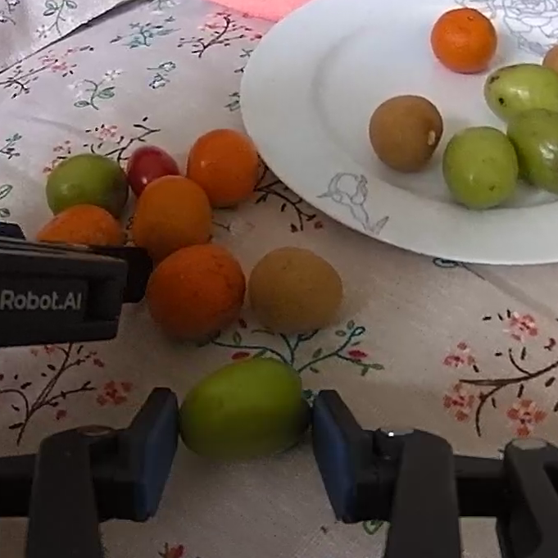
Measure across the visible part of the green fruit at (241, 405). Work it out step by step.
Actual span ≈ 2.3 cm
Endpoints: (235, 360), (250, 458)
Apparent span = √((250 − 235)² + (458 − 360)²) = 99 px
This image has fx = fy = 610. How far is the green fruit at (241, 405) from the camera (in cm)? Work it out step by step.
Distance from the camera = focal length × actual span ÷ apparent span = 610 × 2.3 ÷ 99 = 14.2 cm
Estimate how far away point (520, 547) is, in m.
0.069
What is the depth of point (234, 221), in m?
0.234
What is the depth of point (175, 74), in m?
0.313
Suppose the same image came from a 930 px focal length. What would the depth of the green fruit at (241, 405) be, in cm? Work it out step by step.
Distance from the camera = focal length × actual span ÷ apparent span = 930 × 2.3 ÷ 99 = 21.6 cm
